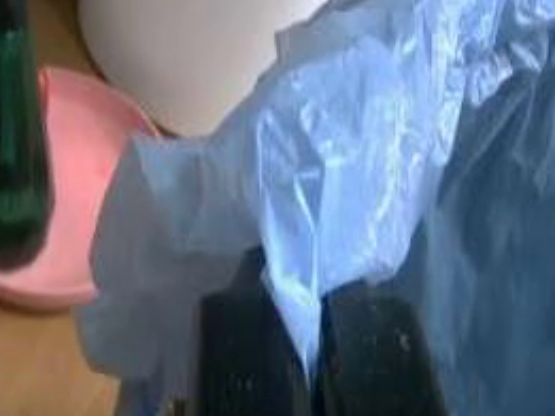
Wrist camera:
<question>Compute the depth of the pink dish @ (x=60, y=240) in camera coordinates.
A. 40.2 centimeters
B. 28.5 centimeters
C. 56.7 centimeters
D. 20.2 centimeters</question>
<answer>C. 56.7 centimeters</answer>
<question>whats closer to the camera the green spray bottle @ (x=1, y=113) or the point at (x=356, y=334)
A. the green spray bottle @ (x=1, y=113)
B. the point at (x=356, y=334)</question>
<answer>B. the point at (x=356, y=334)</answer>
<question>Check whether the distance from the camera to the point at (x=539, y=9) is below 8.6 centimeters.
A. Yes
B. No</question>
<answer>B. No</answer>
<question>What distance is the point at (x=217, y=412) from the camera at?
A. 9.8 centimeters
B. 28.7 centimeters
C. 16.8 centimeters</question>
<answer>A. 9.8 centimeters</answer>
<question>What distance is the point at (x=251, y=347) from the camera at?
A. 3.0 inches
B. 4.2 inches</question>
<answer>B. 4.2 inches</answer>
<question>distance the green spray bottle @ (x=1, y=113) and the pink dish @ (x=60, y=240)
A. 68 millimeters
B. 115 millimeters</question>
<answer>B. 115 millimeters</answer>
